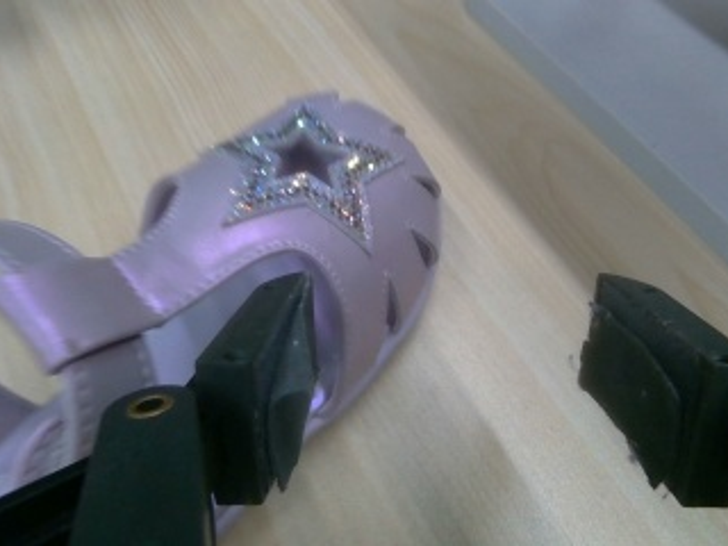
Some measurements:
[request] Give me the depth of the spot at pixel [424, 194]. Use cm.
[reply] Roughly 13.5 cm.
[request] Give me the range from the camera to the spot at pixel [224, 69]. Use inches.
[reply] Roughly 8.1 in.
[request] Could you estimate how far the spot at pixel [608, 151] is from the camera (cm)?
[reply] Roughly 18.8 cm.
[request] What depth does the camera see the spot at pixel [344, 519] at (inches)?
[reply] Roughly 4.8 in.
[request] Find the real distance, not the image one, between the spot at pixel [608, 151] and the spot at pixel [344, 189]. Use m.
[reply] Roughly 0.127 m.
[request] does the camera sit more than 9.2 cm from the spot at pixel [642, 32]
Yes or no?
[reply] Yes.
